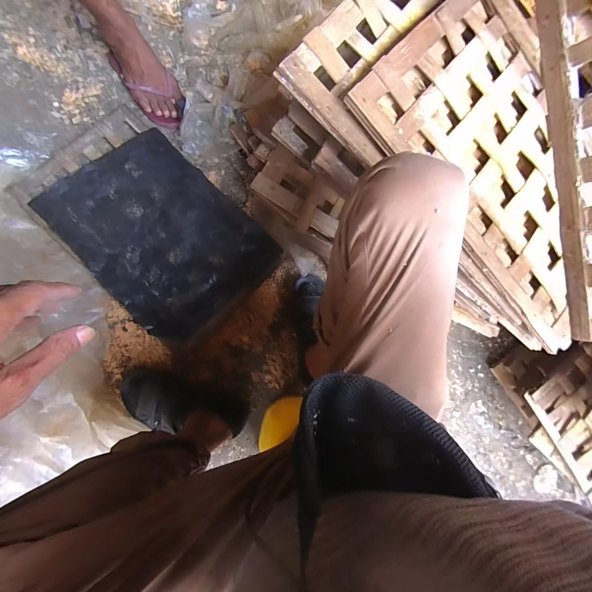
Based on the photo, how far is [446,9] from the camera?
16.01 inches

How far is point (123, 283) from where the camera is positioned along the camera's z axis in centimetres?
62.6

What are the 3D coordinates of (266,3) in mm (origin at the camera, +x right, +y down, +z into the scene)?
(-70, -704, 689)

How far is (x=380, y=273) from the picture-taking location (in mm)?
310

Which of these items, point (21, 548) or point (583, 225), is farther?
point (583, 225)

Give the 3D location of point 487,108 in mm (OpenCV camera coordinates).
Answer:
(288, -283, 431)

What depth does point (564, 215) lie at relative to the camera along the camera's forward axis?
1.318 feet

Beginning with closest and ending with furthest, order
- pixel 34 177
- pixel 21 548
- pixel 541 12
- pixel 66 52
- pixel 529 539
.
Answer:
pixel 529 539 → pixel 21 548 → pixel 541 12 → pixel 34 177 → pixel 66 52

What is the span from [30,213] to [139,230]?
0.703 ft

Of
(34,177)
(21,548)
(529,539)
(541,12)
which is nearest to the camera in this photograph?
(529,539)

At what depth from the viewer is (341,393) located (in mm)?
319

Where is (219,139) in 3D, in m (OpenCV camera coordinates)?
(-0.186, -0.384, 0.701)

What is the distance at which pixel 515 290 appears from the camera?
1.484 feet

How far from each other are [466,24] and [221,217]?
0.54 meters

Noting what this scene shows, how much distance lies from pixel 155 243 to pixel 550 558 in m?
0.72

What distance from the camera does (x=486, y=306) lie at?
0.49 metres

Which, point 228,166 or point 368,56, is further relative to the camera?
point 228,166

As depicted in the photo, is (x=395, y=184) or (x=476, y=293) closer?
(x=395, y=184)

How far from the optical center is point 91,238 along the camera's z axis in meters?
0.62

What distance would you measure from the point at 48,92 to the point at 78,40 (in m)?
0.16

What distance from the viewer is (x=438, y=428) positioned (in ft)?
0.96

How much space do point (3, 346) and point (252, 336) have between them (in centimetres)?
50.5

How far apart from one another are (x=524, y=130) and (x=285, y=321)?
22.26 inches
